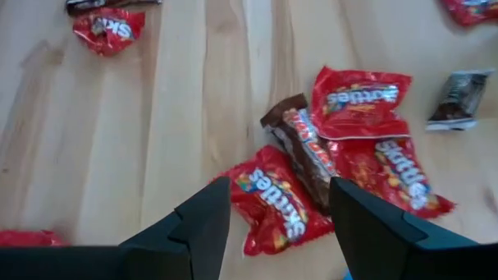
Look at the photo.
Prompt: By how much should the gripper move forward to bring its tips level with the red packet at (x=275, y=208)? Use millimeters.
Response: 54 millimeters

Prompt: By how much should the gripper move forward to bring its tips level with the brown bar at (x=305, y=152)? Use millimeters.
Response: 78 millimeters

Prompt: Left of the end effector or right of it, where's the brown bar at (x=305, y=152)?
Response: right

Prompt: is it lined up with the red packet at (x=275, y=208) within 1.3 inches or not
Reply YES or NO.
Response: NO

